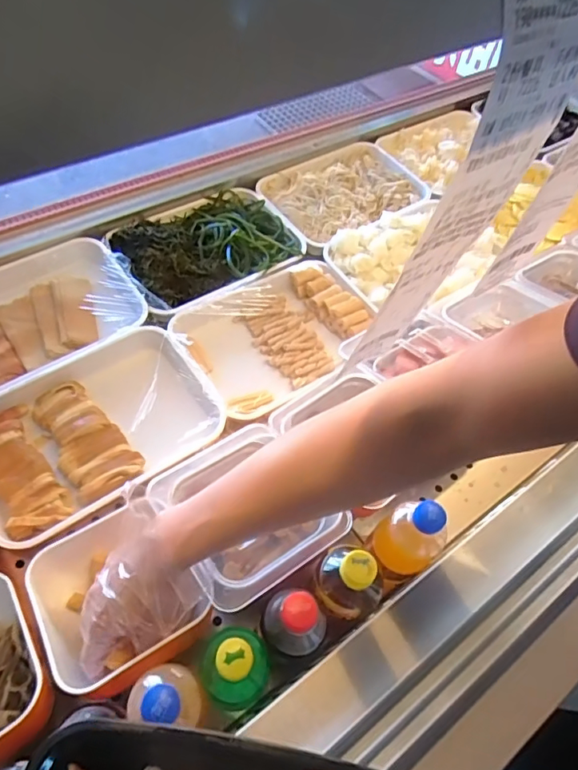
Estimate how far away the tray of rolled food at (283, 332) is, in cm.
74.6
